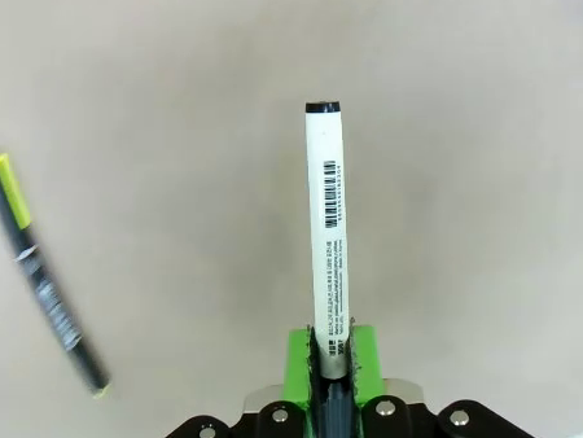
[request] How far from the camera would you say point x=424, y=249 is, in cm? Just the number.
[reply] 18.4
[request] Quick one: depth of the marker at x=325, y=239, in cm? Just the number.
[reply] 13.0
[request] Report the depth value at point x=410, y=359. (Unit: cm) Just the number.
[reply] 20.8
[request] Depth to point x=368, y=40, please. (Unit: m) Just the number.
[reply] 0.152
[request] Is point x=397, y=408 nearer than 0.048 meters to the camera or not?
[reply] no
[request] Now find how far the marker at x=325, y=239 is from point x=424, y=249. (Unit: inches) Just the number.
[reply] 2.7
